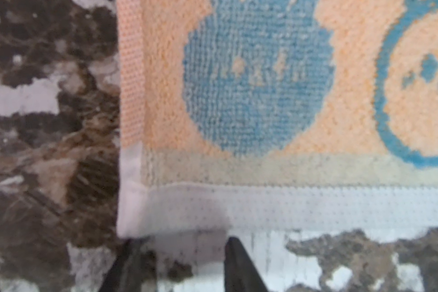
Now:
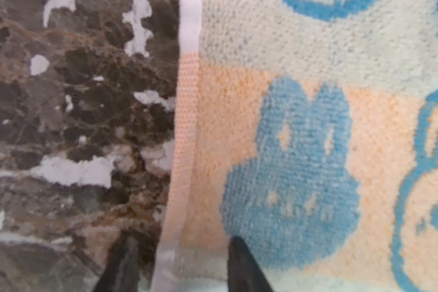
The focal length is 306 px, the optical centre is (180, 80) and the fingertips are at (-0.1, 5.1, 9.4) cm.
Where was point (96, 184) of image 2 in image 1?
[41, 111]
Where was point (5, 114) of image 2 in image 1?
out of view
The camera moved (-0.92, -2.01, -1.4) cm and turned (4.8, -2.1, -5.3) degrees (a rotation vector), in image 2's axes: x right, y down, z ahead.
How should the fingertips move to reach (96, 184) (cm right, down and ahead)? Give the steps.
Same point in image 1: (41, 111)
Lens distortion: small, but non-square pixels can throw off triangulation
Depth ~ 10.1 cm
Right of the camera ~ -2.8 cm
Down from the camera ~ 3.2 cm
Offset = (right, down, depth) - fingertips = (-2.8, 3.2, 10.1) - (-0.1, 5.1, 9.4) = (-2.7, -1.9, 0.7) cm
If I closed now, would that point be between the fingertips? maybe
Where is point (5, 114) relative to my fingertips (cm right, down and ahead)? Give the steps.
Same point in image 1: out of view, so can't triangulate
Depth ~ 9.7 cm
Right of the camera = (x - centre x) * depth / focal length = (5 - 180) * 9.7 / 306 = -5.5 cm
Down from the camera = (y - centre y) * depth / focal length = (114 - 80) * 9.7 / 306 = 1.1 cm
Offset = (right, down, depth) - fingertips = (-5.5, 1.1, 9.7) - (-0.1, 5.1, 9.4) = (-5.4, -4.0, 0.3) cm
If I closed now, would that point be between the fingertips? no
